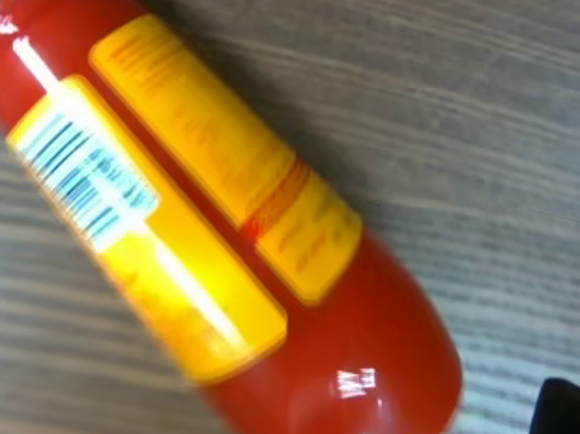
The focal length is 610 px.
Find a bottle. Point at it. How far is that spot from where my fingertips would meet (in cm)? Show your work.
Where the fingertips would meet: pixel (238, 406), depth: about 9.5 cm
Bottle: pixel (292, 318), depth: about 12.7 cm
Forward = object depth - fingertip depth = 12.7 - 9.5 = 3.2 cm
Right of the fingertips: about 1.1 cm
Down from the fingertips: about -0.7 cm
Total distance = sqrt(forward^2 + right^2 + down^2) = sqrt(3.2^2 + 1.1^2 + (-0.7)^2) = 3.5 cm
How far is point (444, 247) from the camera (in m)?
0.19
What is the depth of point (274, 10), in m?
0.17
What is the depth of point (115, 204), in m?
0.13
